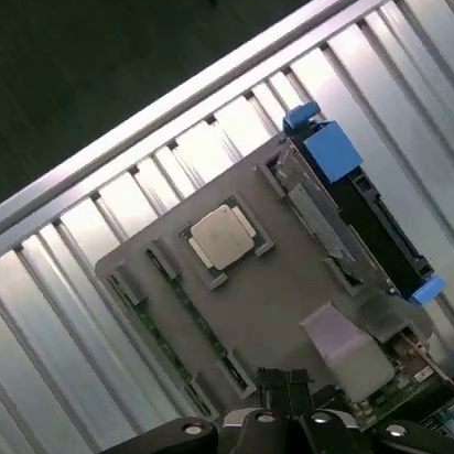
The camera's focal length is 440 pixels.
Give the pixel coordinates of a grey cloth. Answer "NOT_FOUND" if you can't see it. NOT_FOUND
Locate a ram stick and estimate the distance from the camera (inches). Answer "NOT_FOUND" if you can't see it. (194,311), 14 inches
